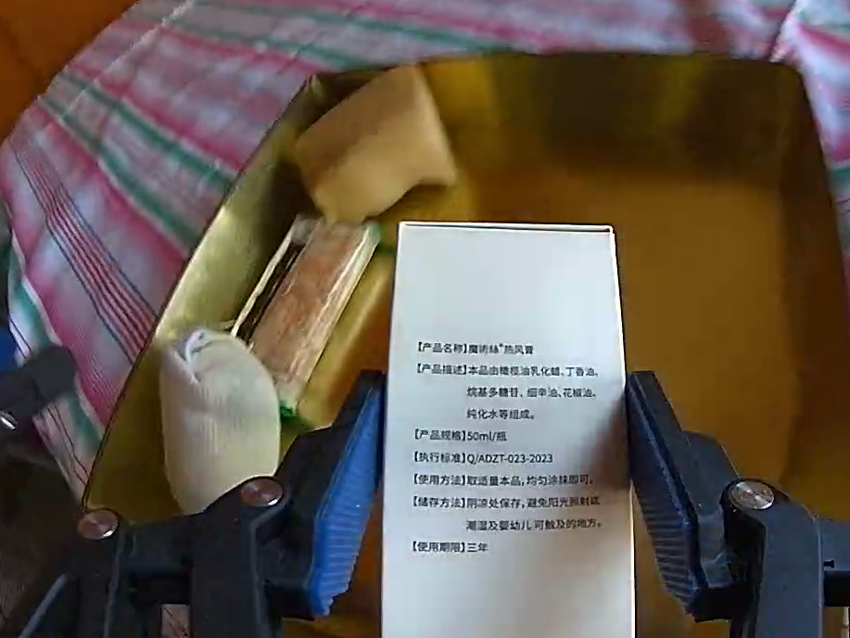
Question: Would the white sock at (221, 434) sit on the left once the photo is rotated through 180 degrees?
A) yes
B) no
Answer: B)

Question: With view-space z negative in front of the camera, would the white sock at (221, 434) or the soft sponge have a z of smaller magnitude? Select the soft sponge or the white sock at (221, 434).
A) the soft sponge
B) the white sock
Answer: B)

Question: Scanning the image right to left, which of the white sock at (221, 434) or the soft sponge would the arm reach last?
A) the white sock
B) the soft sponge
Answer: A)

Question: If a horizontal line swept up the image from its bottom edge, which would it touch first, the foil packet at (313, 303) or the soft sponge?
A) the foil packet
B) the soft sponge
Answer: A)

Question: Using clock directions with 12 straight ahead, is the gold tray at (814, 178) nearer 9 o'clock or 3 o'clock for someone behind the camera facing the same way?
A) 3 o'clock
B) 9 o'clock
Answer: A)

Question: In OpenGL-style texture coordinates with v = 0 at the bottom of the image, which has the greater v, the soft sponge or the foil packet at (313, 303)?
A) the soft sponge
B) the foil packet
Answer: A)

